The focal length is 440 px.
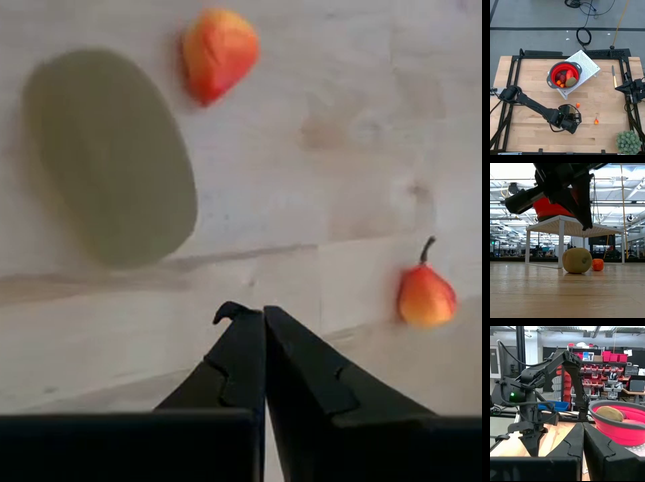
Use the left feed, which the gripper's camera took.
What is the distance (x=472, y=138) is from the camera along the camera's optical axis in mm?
292

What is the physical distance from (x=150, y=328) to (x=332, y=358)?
112mm

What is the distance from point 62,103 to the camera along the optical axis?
0.147m

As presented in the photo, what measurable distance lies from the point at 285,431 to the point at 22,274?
11.1cm

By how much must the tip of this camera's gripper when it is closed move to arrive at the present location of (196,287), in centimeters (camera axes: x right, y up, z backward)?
(-2.4, 0.0, -7.5)

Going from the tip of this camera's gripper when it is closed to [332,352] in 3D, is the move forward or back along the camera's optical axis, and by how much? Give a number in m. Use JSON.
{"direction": "back", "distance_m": 0.031}

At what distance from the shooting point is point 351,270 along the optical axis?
0.235 metres

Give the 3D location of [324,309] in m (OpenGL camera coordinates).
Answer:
(0.043, -0.035, -0.224)

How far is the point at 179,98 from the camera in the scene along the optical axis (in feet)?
0.586

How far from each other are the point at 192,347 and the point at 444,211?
0.186 metres

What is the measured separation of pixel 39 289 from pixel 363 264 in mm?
164

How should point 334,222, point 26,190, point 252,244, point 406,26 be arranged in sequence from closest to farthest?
point 26,190 < point 252,244 < point 334,222 < point 406,26

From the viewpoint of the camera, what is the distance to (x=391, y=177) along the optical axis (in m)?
0.250

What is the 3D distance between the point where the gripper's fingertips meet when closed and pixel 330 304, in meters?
0.125

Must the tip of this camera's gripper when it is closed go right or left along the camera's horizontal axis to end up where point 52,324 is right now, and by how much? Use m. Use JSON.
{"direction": "left", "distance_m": 0.073}

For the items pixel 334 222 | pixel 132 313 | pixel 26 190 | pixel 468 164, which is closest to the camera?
pixel 26 190

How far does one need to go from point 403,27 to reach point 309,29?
73 mm

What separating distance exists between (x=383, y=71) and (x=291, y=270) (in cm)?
12.6

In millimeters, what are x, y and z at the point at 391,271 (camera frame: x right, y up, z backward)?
(86, -17, -252)

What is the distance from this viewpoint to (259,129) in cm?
20.1

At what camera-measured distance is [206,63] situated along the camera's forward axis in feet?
0.540

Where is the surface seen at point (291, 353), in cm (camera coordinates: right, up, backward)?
(0.9, -2.0, -7.9)

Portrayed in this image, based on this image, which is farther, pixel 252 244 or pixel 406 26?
pixel 406 26

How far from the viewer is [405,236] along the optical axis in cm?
25.7

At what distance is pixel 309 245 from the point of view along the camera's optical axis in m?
0.219

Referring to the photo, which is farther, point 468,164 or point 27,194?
point 468,164

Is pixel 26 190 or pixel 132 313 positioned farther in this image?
pixel 132 313
